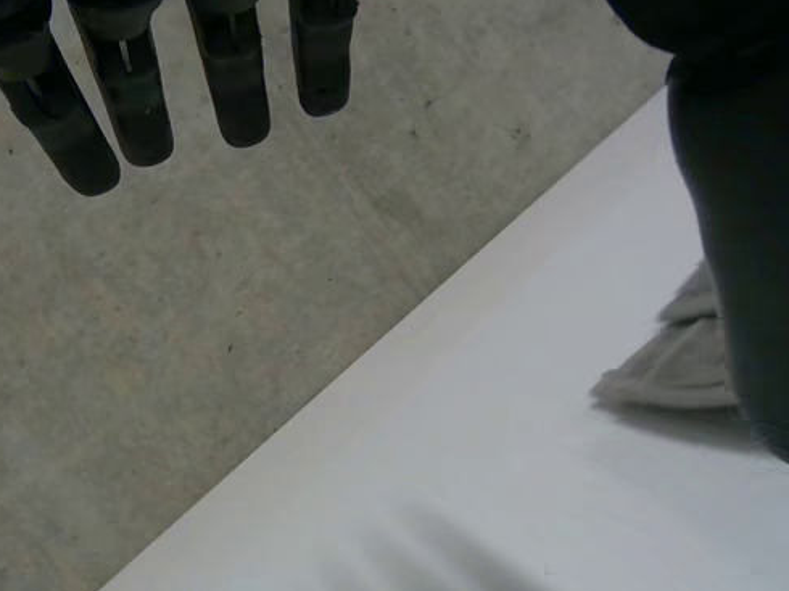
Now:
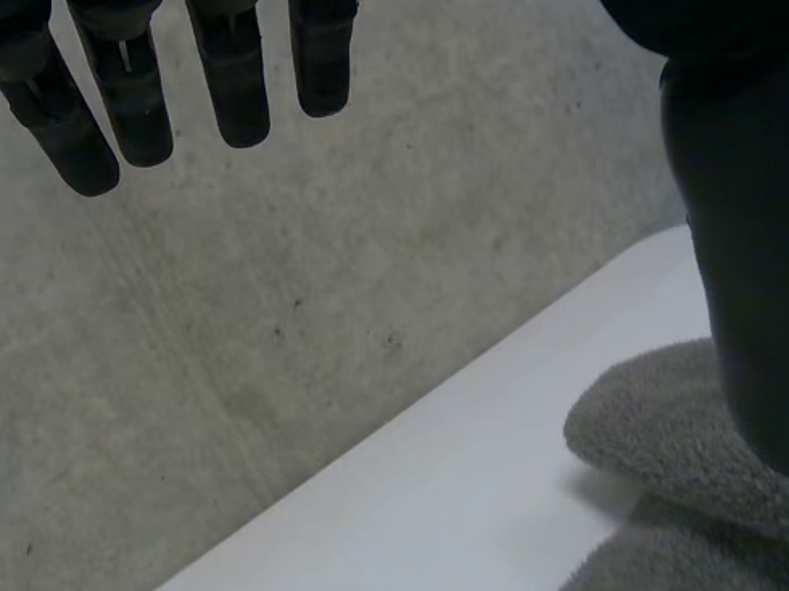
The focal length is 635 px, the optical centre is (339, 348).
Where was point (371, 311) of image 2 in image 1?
[497, 104]
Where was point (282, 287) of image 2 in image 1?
[412, 88]
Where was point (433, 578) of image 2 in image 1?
[629, 288]
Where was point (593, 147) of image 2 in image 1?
out of view
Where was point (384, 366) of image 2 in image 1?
[514, 157]
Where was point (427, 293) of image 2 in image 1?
[550, 80]
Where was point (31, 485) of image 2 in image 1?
[222, 293]
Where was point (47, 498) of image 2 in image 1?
[237, 303]
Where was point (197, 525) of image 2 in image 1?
[365, 319]
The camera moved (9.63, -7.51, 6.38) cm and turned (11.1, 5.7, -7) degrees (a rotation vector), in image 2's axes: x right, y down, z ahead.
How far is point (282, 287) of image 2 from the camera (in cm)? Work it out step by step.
Match in image 1: (412, 88)
Lens distortion: small
Without the rotation = (412, 88) rotated by (-11.1, -5.7, 7) degrees = (368, 230)
Shift in x = 368 - 282 = 86 px
Pixels from centre = 368 - 339 = 29 px
Depth = (focal length * move right - pixels from centre * move ahead) / shift = (635 * 9.63 - 29 * 6.38) / 86 = (6115.05 - 185.02) / 86 = 5930.03 / 86 = 69.0 cm
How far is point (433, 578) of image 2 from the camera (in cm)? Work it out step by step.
Match in image 1: (629, 288)
Lens distortion: small
Without the rotation = (629, 288) rotated by (-11.1, -5.7, 7) degrees = (555, 442)
Shift in y = 442 - 578 = -136 px
Pixels from centre = 442 - 348 = 94 px
Depth = (focal length * move down - pixels from centre * move ahead) / shift = (635 * (-7.51) - 94 * 6.38) / (-136) = (-4768.85 - 599.72) / (-136) = -5368.57 / (-136) = 39.5 cm
